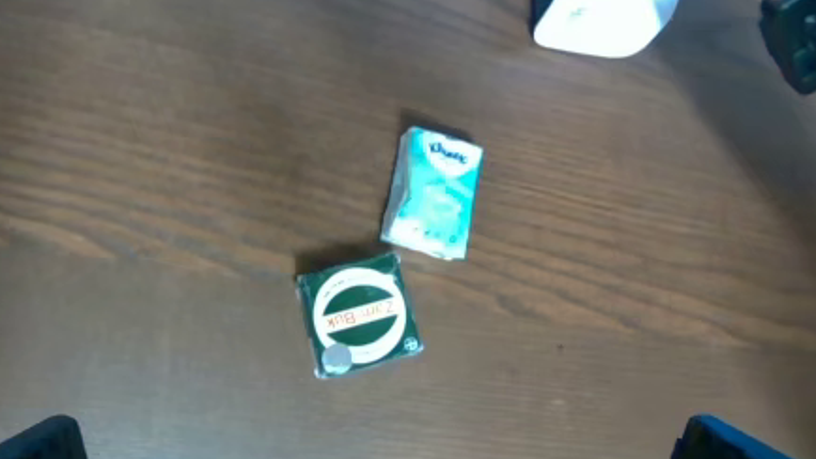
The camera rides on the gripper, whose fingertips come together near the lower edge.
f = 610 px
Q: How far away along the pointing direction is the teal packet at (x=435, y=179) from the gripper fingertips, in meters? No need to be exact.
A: Around 0.29 metres.
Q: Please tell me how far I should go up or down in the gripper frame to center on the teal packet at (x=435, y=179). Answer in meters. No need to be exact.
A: 0.06 metres down.
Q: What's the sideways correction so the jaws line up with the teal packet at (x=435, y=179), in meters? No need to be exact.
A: 0.04 metres to the right.
